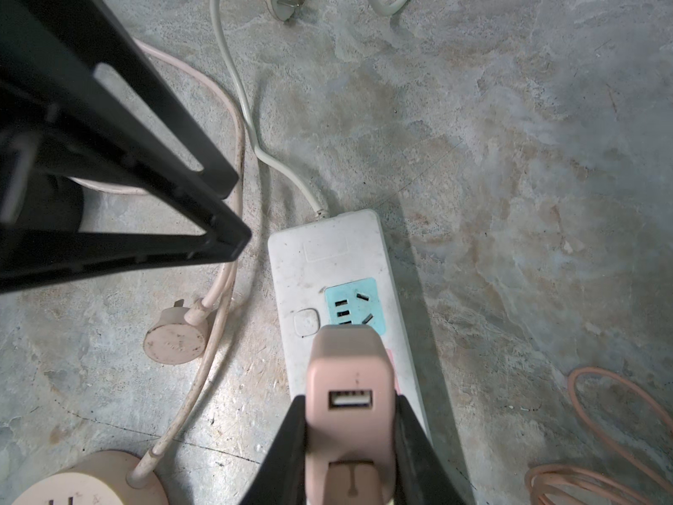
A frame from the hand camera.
- Give me the direct distance from the pink plug at (x=351, y=384) to point (x=488, y=407). Tell me briefly.
- I get 15.9 centimeters.
- What distance is the pink plug at (x=351, y=384) from the camera at? Tell me briefly.
- The camera is 7.8 centimeters from the pink plug at (x=351, y=384).
- camera to point (x=248, y=294) distance pls
Tell me briefly.
- I'd estimate 22.2 centimeters.
- In terms of distance to the camera, which is greater: point (x=488, y=407) or point (x=454, y=118)? Tell me briefly.
- Point (x=454, y=118) is further away.
- Estimate how far from the lens point (x=272, y=168) is. Tell me briefly.
- About 23.9 centimeters from the camera.
